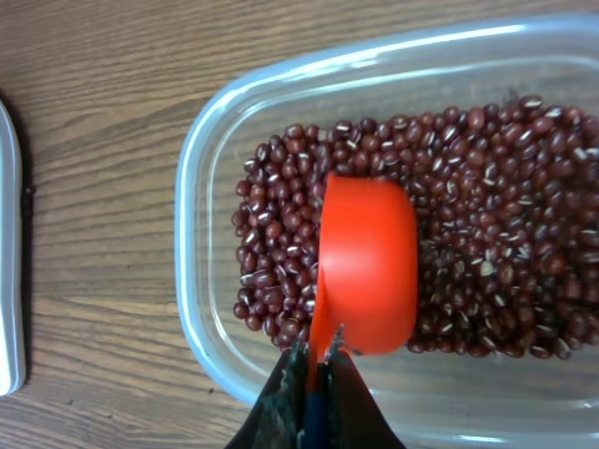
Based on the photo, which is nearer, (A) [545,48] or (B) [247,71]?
(A) [545,48]

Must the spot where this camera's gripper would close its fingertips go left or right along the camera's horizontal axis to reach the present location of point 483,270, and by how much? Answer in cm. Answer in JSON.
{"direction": "right", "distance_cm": 6.2}

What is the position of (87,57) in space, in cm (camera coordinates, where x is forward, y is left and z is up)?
(27.3, 13.8, 10.9)

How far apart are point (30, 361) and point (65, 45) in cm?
21.4

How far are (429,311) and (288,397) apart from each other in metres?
0.099

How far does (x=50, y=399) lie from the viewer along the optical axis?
273 millimetres

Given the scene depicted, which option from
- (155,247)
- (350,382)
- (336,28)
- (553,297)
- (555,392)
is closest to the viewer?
(350,382)

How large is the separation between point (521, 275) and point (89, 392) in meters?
0.257

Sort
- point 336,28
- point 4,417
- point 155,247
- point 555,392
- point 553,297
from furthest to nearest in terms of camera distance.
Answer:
point 4,417 → point 155,247 → point 336,28 → point 555,392 → point 553,297

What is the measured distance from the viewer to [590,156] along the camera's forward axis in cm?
12.5

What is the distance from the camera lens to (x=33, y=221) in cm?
28.7

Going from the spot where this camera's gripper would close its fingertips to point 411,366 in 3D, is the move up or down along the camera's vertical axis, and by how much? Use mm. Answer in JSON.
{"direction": "down", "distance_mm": 31}

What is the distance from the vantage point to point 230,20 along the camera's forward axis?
231 millimetres

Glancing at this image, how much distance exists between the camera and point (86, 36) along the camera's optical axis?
0.275 m

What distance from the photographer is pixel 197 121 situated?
14.3 cm

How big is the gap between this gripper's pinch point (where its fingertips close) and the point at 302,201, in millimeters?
72

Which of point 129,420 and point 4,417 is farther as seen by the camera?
point 4,417

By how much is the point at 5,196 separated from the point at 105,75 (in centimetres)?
10.1

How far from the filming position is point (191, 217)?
0.147 metres

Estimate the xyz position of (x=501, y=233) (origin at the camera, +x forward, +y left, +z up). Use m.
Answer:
(0.142, -0.073, -0.003)

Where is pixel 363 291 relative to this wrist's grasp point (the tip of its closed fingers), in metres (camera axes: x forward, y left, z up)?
(0.024, -0.013, 0.015)

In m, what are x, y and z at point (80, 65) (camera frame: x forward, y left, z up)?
(0.276, 0.144, 0.105)

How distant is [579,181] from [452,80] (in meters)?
0.075

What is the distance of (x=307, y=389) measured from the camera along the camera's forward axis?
0.245 feet

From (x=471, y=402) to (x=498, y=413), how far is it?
0.46 inches

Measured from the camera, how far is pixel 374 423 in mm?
60

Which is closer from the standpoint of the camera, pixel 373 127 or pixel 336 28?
pixel 373 127
